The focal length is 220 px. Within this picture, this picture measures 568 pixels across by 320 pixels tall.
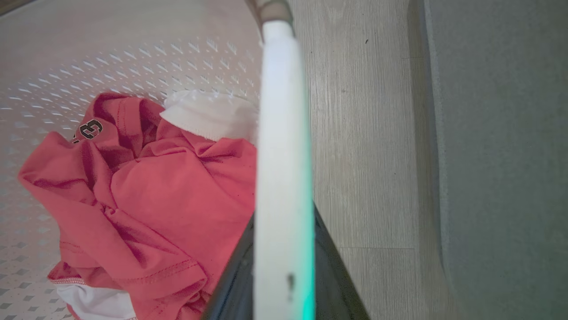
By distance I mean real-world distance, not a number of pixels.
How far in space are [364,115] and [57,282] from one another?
1.406 feet

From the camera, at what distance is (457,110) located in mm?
178

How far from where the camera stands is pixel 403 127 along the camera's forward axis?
0.355 meters

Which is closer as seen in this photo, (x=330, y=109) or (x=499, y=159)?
(x=499, y=159)

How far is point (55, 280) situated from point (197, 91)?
209mm

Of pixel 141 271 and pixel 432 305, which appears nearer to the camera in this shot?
pixel 141 271

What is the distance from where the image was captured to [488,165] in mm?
149

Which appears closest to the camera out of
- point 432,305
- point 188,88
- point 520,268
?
point 520,268

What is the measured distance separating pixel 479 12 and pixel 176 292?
29.6 centimetres

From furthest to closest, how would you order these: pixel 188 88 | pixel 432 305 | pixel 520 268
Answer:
pixel 432 305 > pixel 188 88 > pixel 520 268

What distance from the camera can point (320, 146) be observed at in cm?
37.9

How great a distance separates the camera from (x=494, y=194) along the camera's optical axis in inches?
5.69

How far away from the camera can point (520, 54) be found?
0.123 m

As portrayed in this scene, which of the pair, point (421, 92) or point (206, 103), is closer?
point (206, 103)

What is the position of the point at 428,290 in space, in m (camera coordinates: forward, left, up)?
(0.314, -0.216, -0.198)

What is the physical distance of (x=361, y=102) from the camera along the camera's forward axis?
1.229 feet

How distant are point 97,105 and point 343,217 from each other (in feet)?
1.121

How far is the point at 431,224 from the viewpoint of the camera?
1.061 feet

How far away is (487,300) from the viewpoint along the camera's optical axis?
15.0 cm

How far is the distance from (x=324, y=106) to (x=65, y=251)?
370 mm

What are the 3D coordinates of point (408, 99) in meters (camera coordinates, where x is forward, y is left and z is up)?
(0.357, -0.208, 0.095)

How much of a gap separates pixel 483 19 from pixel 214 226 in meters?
0.243

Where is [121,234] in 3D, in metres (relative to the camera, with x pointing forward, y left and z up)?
(0.159, 0.119, -0.057)
